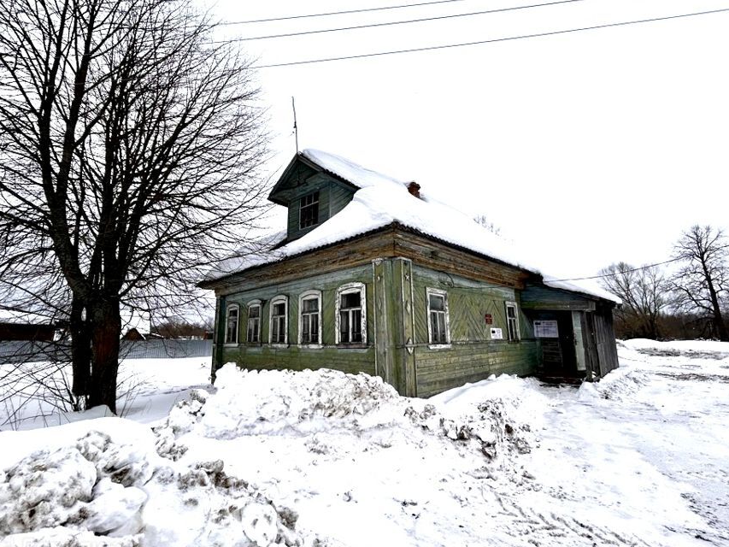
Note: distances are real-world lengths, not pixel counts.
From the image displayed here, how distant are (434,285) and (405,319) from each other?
6.01 ft

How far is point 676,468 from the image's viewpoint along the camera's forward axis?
4.96 metres

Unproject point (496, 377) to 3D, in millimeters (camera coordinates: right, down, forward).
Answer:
(4158, 3257, 10550)

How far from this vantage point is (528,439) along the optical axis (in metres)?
6.19

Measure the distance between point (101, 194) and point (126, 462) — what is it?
5.96 metres

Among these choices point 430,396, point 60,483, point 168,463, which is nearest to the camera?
point 60,483

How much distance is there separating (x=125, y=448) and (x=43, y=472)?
0.57 metres

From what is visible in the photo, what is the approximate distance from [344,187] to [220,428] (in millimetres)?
7897

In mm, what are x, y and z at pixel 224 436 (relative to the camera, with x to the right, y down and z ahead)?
(-2380, 2776, 5750)

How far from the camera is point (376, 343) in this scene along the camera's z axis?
26.0ft

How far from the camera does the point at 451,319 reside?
9.51 m

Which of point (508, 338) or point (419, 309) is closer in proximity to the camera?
point (419, 309)

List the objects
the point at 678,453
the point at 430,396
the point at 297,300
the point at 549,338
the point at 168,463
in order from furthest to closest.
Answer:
the point at 549,338 > the point at 297,300 > the point at 430,396 > the point at 678,453 > the point at 168,463

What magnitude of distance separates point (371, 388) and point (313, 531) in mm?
3474

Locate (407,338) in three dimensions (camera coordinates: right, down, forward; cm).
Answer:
(99, 151, 777)

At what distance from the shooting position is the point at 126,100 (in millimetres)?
6552

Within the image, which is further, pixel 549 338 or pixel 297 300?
pixel 549 338

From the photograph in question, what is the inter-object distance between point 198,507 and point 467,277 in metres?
9.14

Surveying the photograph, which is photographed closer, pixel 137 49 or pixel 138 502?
pixel 138 502

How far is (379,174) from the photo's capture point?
14.5m

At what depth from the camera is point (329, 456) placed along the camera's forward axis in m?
5.10

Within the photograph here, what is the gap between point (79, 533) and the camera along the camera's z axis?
6.82 ft

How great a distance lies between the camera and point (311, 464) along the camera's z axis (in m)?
4.87
